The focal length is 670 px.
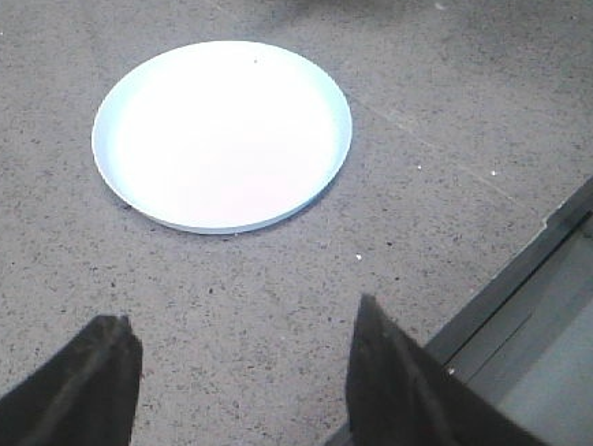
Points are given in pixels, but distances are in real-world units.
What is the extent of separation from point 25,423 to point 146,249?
35.5cm

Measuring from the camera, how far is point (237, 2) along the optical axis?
1.941 ft

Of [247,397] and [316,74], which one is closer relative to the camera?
[247,397]

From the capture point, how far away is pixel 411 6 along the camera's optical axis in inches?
23.12

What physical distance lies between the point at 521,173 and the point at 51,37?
394 mm

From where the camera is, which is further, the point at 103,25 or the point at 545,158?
the point at 103,25

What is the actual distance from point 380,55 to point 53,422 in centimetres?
50.3

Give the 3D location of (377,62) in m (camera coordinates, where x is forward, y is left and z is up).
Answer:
(0.542, -0.065, 0.129)

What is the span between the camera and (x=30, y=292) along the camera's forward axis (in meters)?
0.41

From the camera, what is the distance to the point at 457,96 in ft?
1.70

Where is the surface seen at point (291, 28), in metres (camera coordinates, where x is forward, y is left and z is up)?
(0.570, 0.004, 0.166)

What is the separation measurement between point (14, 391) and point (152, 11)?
547 millimetres

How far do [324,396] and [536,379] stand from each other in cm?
102.0

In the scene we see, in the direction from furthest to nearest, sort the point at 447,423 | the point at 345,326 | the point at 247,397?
1. the point at 345,326
2. the point at 247,397
3. the point at 447,423

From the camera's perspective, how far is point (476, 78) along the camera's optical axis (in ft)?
1.74

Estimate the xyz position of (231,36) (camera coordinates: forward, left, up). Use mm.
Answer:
(563, 55, 158)

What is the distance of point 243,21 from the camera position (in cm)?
57.5

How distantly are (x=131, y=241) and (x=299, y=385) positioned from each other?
0.476 ft

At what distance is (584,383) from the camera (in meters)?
1.28

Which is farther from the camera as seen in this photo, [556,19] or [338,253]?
[556,19]

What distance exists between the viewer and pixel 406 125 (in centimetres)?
49.9

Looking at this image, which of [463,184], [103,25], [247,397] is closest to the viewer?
[247,397]

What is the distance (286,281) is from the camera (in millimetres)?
415
